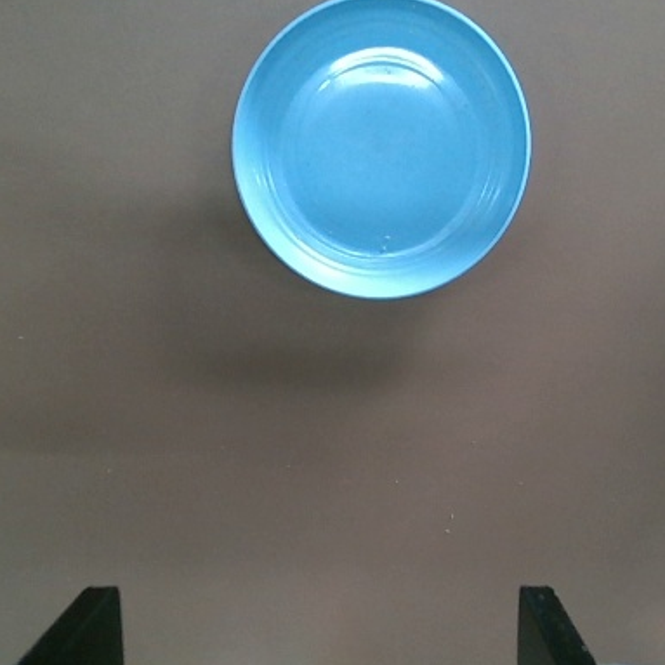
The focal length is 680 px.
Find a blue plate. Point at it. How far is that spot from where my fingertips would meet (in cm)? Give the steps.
Where the fingertips would meet: pixel (323, 600), depth ≈ 16.4 cm
Blue plate: pixel (381, 134), depth ≈ 46.2 cm
Ahead = object depth - fingertip depth = 46.2 - 16.4 = 29.8 cm
Right of the fingertips ≈ 2.1 cm
Down from the fingertips ≈ -20.8 cm
Distance = √(ahead² + right² + down²) = √(29.8² + 2.1² + (-20.8)²) = 36.4 cm
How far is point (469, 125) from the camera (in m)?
0.460
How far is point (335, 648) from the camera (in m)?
0.636
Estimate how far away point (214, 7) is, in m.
0.433
